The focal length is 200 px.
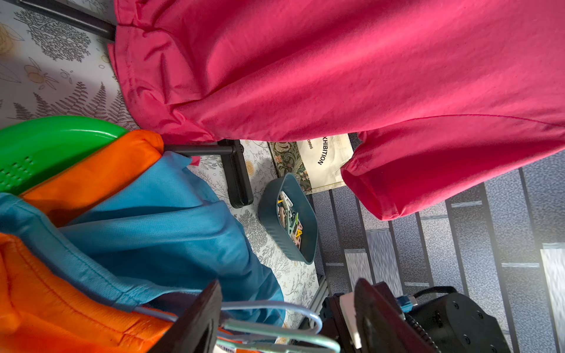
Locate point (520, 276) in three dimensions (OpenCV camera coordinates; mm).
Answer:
(645, 259, 543)

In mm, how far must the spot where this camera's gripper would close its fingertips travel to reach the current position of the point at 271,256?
452

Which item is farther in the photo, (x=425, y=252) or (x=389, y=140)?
(x=425, y=252)

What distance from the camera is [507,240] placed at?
550mm

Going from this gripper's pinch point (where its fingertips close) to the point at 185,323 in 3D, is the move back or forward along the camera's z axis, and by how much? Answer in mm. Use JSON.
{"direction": "back", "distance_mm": 27}

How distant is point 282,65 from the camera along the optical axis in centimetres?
24.0

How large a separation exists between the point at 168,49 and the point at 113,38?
0.067m

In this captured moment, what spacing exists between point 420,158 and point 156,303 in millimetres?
325

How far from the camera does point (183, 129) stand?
1.148 ft

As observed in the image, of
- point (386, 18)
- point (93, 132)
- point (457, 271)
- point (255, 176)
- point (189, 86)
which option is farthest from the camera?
point (457, 271)

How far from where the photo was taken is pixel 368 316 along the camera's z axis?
70mm

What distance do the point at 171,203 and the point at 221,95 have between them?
15.6 cm

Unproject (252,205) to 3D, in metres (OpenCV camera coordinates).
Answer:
(-0.082, 0.070, 0.490)

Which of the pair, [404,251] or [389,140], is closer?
[389,140]

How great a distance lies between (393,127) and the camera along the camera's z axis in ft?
0.839

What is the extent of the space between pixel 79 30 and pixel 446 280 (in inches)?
38.54

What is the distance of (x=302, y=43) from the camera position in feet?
0.773

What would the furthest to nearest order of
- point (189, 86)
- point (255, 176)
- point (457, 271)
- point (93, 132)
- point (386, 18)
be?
point (457, 271) → point (255, 176) → point (189, 86) → point (386, 18) → point (93, 132)

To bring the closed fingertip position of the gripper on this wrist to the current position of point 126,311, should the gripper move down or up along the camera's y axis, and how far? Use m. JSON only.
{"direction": "down", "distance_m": 0.044}

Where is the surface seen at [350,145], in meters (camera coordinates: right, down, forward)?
(0.175, -0.074, 0.532)

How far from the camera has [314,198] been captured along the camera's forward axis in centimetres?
80.2

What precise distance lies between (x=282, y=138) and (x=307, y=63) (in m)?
0.113

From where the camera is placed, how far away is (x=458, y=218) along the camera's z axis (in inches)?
23.50

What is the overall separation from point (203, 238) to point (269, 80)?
202 mm

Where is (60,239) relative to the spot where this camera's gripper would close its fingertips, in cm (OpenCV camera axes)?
(-16.9, -0.6, 5.4)

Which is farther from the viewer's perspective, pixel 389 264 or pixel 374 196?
pixel 389 264

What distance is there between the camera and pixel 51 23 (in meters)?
0.230
